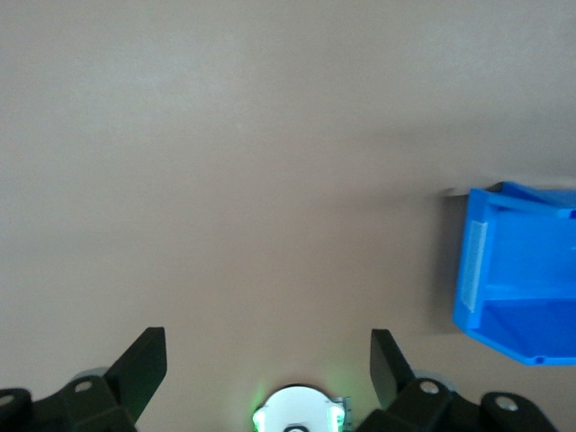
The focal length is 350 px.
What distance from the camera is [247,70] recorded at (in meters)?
0.500

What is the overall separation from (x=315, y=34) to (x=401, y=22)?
0.121m

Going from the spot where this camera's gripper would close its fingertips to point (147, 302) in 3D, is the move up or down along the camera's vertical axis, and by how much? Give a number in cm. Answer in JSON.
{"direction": "down", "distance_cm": 8.6}

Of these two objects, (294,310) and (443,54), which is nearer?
(443,54)

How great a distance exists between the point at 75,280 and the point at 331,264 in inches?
17.67

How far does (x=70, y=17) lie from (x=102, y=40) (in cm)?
4.9

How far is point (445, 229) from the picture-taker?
566mm

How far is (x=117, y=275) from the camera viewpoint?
0.603 meters

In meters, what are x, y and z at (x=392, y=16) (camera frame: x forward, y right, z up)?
(0.479, 0.141, 0.281)

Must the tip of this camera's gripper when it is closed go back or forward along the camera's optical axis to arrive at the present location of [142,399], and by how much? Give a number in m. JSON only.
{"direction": "back", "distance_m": 0.034}

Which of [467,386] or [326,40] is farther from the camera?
[467,386]

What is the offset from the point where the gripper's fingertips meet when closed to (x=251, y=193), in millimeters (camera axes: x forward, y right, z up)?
(391, -52, 103)

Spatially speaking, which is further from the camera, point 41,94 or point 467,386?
point 467,386

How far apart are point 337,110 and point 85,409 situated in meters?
0.487

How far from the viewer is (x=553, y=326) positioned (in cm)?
55.1

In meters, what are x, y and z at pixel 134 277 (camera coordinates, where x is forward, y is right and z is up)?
(0.604, -0.272, -0.101)

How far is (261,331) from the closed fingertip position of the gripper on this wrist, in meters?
0.490

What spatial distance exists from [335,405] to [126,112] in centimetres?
64.1

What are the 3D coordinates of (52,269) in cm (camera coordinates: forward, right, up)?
(60.1, -41.4, -8.6)

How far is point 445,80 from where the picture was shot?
1.642 ft

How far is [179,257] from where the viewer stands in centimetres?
59.2

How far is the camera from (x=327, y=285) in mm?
601

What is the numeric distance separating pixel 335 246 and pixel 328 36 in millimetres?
315

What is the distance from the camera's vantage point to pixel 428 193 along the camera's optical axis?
1.800ft

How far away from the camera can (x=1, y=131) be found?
1.748ft
